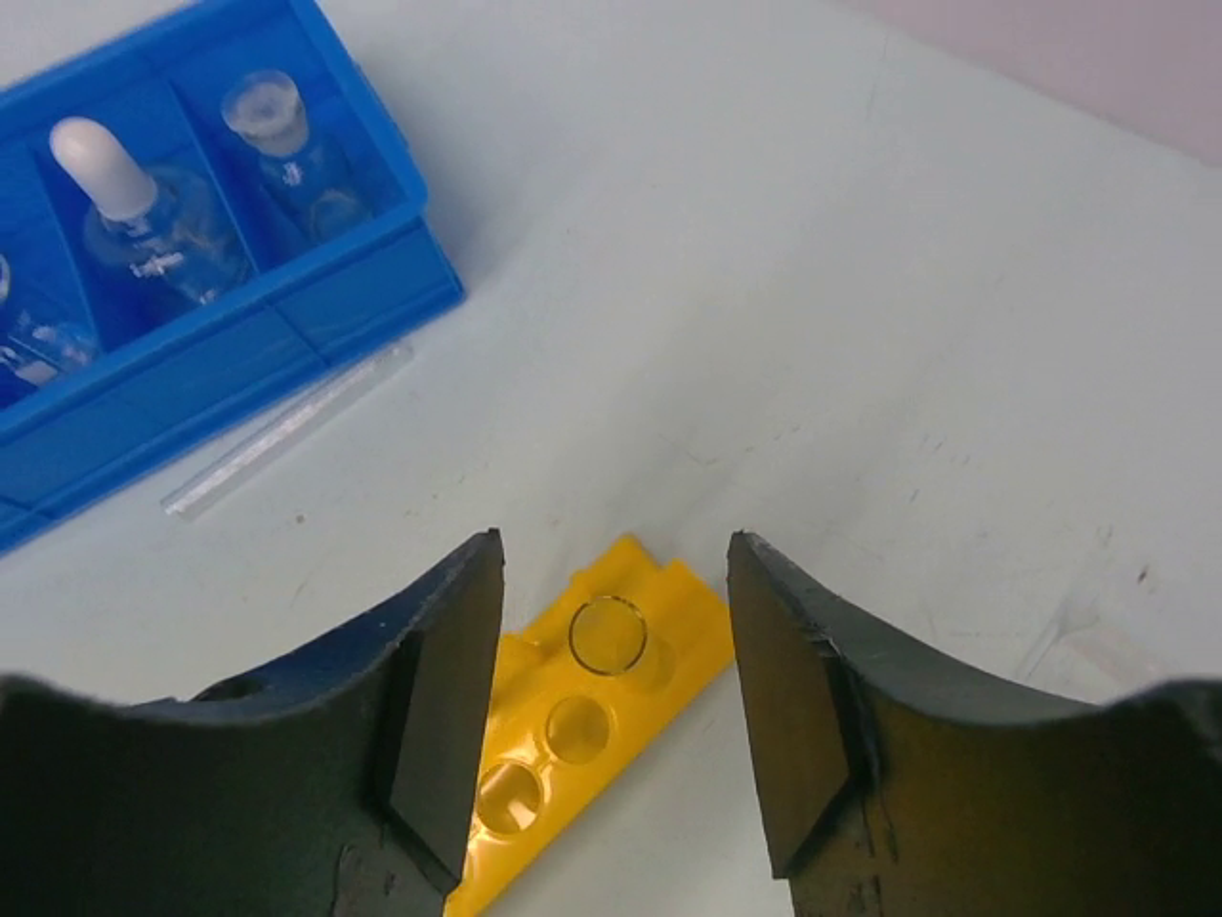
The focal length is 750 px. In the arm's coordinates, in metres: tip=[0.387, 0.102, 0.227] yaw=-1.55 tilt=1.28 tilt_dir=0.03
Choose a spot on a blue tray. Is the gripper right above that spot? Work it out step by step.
Blue tray: at (172, 383)
Going straight down, the gripper lands at: (639, 643)
Error right in the image ~ -0.224 m
Error up in the image ~ 0.133 m
Image right, in the arm's axes = (cos(yaw), sin(yaw)) = (cos(-1.55), sin(-1.55)) = (0.021, -1.000)
Image up, in the arm's axes = (-sin(yaw), cos(yaw)) = (1.000, 0.021)
Move = error right * image right + error up * image up = -0.224 * (0.021, -1.000) + 0.133 * (1.000, 0.021) = (0.128, 0.227) m
Target = tip + move = (0.387, 0.102) + (0.128, 0.227) = (0.515, 0.329) m
Distance to move = sqrt(0.128**2 + 0.227**2) = 0.261 m
Lined up (within 0.02 m)? 0.261 >= 0.02, so no
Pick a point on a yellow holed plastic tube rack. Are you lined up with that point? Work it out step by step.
Yellow holed plastic tube rack: at (587, 686)
Going straight down, the gripper lands at: (639, 643)
Error right in the image ~ -0.019 m
Error up in the image ~ -0.013 m
Image right, in the arm's axes = (cos(yaw), sin(yaw)) = (cos(-1.55), sin(-1.55)) = (0.021, -1.000)
Image up, in the arm's axes = (-sin(yaw), cos(yaw)) = (1.000, 0.021)
Move = error right * image right + error up * image up = -0.019 * (0.021, -1.000) + (-0.013) * (1.000, 0.021) = (-0.013, 0.019) m
Target = tip + move = (0.387, 0.102) + (-0.013, 0.019) = (0.374, 0.121) m
Distance to move = sqrt((-0.013)**2 + 0.019**2) = 0.023 m
Lined up (within 0.02 m)? 0.023 >= 0.02, so no
